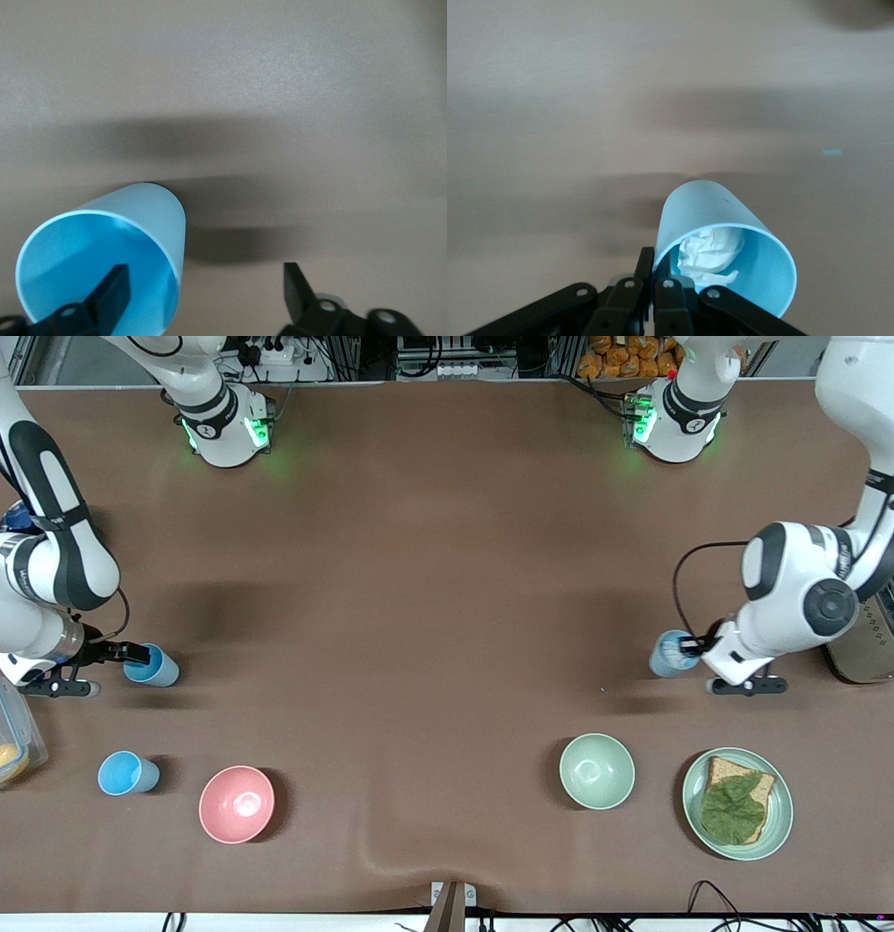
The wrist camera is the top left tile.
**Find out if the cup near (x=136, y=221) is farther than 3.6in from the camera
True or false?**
true

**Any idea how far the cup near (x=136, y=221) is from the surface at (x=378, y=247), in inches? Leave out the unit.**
7

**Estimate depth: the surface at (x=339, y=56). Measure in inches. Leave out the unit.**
7

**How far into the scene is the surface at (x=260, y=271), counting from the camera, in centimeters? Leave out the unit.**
21

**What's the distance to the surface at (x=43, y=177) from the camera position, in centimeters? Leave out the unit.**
20

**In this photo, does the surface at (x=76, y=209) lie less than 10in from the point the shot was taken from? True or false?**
true

